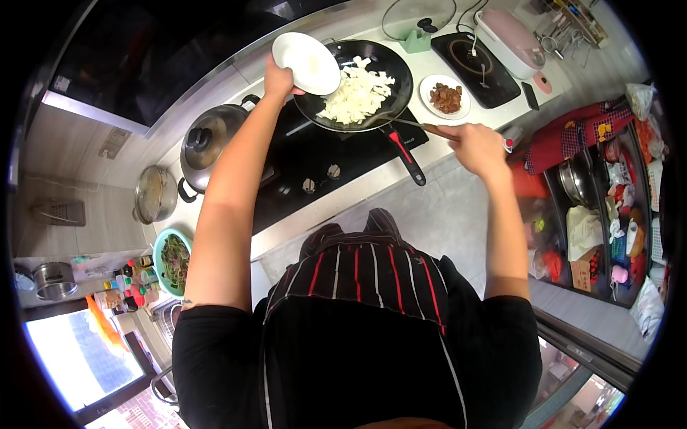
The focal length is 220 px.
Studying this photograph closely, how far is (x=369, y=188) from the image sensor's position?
2.244 feet

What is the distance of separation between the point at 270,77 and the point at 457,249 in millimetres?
1505

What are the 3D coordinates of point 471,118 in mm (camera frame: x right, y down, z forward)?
(488, -350, 672)

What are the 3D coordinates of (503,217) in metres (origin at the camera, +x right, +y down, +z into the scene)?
(0.248, 0.011, 0.270)

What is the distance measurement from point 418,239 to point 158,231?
157.6 centimetres

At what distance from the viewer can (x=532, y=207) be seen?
1.15m

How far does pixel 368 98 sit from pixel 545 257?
5.463 ft

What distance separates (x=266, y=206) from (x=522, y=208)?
1673mm

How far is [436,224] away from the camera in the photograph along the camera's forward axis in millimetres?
1400

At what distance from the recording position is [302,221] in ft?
2.34

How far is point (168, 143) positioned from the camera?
25.74 inches

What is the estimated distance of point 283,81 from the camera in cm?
35.8

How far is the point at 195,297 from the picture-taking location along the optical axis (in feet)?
0.60

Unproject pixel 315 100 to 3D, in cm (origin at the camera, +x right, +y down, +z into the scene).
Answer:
(-8.4, -34.7, 62.8)

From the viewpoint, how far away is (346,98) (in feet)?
2.04

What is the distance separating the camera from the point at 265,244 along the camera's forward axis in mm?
721

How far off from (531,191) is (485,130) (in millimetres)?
1371
